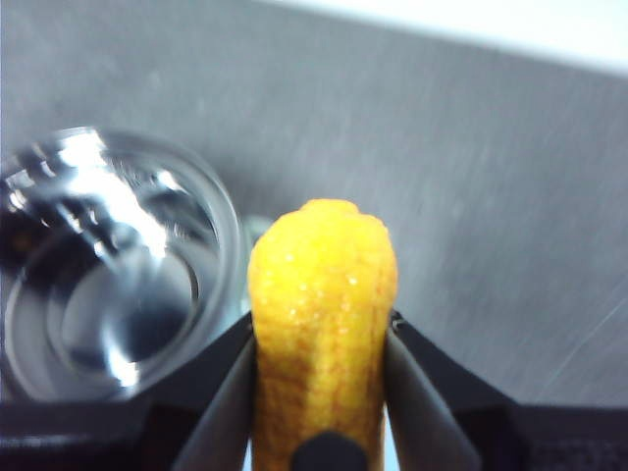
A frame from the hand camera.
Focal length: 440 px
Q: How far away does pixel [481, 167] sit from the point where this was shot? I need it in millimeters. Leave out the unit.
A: 509
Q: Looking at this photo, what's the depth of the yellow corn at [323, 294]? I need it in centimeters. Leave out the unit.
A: 10
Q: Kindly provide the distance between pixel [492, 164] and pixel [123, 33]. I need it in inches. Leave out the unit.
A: 21
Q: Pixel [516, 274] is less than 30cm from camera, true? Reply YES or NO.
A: NO.
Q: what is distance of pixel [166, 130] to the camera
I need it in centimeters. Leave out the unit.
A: 54
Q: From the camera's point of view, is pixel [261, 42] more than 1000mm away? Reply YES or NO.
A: NO.
